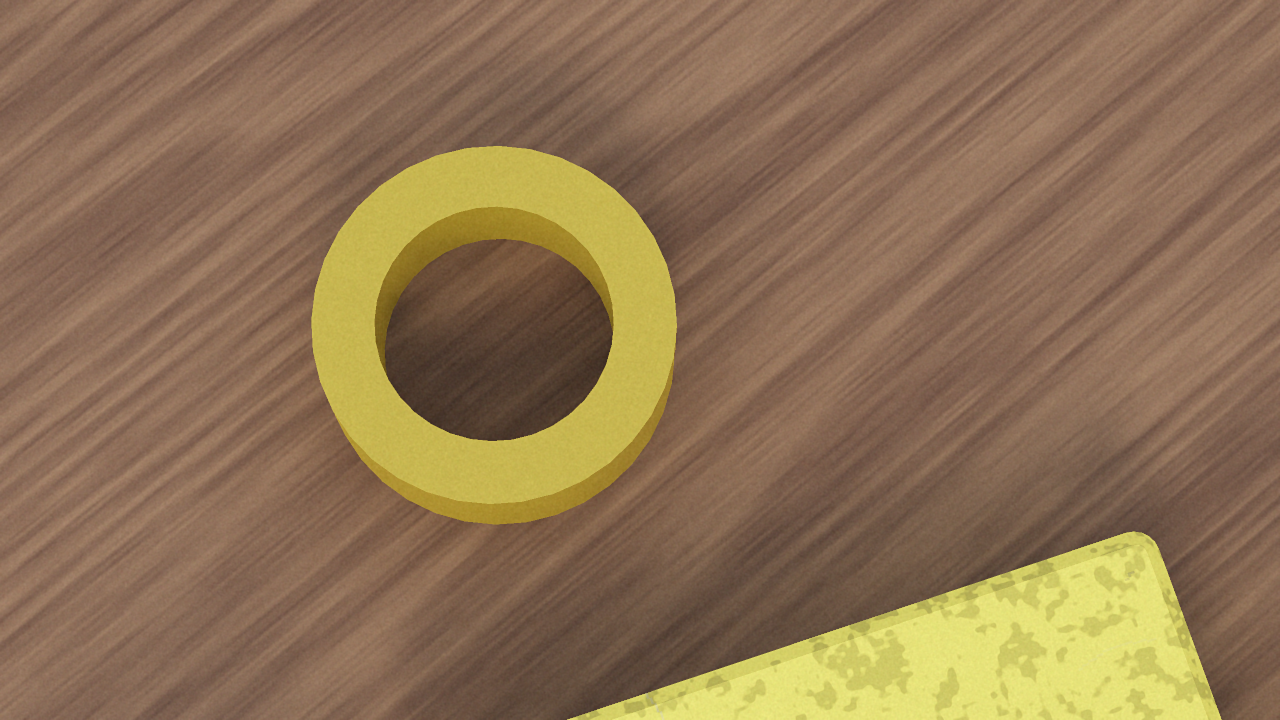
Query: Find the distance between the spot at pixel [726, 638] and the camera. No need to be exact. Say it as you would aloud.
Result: Four hundred fifty-two millimetres
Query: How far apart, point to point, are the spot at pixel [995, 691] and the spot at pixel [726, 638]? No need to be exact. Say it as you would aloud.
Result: Forty-four millimetres
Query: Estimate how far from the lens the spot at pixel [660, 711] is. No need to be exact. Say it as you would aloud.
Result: Four hundred twenty-three millimetres
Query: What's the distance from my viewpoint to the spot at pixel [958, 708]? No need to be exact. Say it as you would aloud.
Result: Four hundred twenty-three millimetres
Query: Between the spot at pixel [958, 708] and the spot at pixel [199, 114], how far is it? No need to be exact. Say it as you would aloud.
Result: One hundred thirty-seven millimetres
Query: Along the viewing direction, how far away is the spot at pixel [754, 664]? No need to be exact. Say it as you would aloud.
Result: Four hundred twenty-five millimetres
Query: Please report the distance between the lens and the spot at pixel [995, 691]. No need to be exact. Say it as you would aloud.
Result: Four hundred twenty-three millimetres
